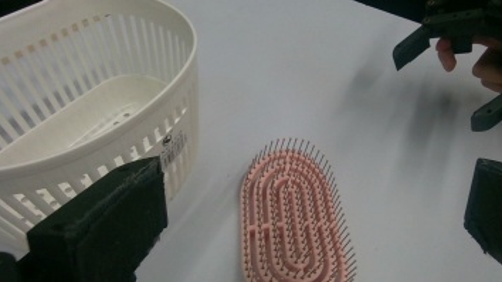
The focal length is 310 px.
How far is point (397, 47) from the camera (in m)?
0.297
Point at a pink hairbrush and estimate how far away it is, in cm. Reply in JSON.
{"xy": [299, 268], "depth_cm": 19.7}
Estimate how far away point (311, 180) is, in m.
0.245
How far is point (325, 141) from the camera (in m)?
0.296
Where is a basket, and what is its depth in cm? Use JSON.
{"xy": [92, 87], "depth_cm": 23.9}
